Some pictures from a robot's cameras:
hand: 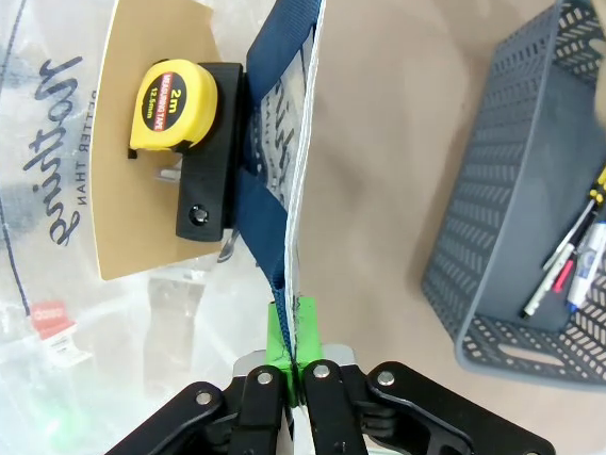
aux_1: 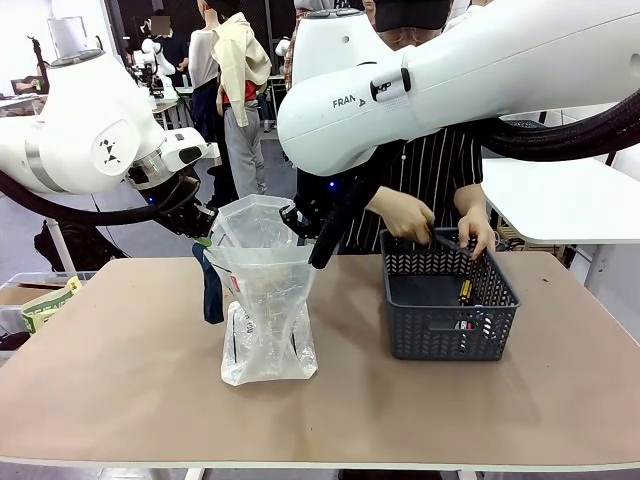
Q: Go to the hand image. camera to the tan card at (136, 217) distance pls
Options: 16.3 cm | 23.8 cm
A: 23.8 cm
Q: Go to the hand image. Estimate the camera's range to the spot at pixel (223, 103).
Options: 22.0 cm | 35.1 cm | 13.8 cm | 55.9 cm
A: 22.0 cm
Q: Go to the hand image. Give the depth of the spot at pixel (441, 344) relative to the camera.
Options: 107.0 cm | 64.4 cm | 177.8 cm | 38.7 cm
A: 38.7 cm
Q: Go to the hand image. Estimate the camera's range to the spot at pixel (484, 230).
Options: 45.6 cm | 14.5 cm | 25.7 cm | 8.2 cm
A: 25.7 cm
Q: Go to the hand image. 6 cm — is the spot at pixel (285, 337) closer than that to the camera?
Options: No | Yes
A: No
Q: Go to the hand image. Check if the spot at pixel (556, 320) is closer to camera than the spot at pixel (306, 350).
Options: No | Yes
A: No
